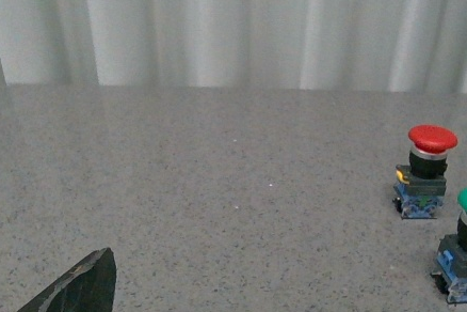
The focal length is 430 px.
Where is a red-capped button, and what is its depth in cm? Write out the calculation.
Position in the image: (431, 138)
Edge pixels: (411, 139), (456, 139)
Span in the image = 456 - 411 = 45 px
Real span ~ 3.5 cm
Depth = focal length * real span / span in the image = 430 * 3.5 / 45 = 33.4 cm
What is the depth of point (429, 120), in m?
0.567
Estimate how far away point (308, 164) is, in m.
0.454
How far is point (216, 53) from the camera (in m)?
0.646
